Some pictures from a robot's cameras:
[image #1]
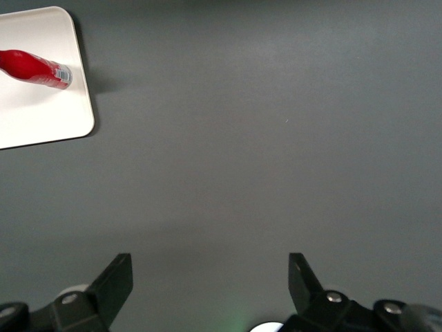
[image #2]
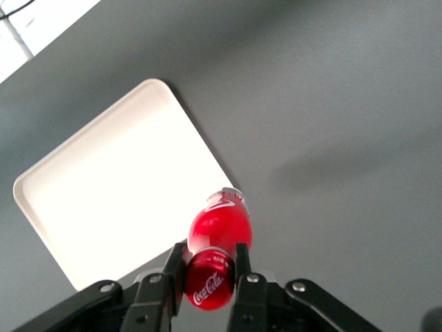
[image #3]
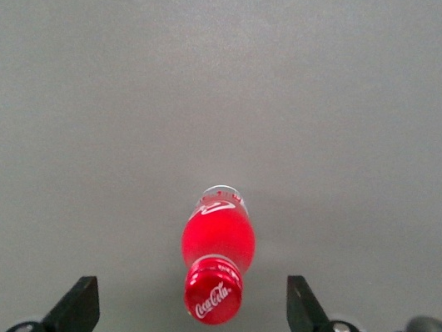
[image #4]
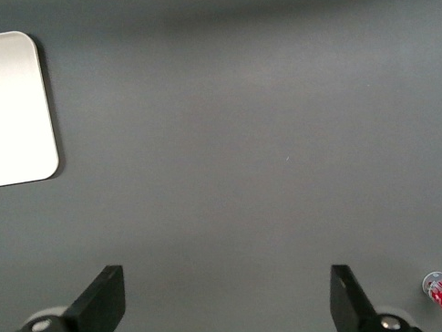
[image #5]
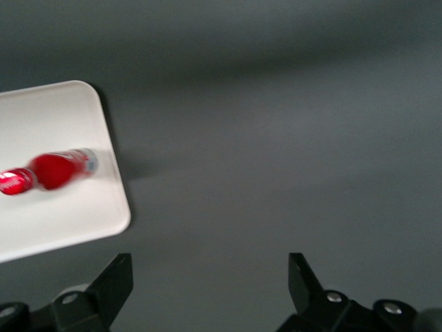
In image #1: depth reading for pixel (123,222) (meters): 0.611
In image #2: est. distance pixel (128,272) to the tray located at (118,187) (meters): 0.164
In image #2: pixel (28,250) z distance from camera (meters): 0.522
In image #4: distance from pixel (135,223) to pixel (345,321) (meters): 0.592
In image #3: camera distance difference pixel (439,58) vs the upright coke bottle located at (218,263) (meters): 0.171
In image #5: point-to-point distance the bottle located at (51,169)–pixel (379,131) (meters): 0.562
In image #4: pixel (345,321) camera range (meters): 0.114
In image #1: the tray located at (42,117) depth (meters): 0.575
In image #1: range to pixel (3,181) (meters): 0.597
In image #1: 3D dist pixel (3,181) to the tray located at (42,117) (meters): 0.176
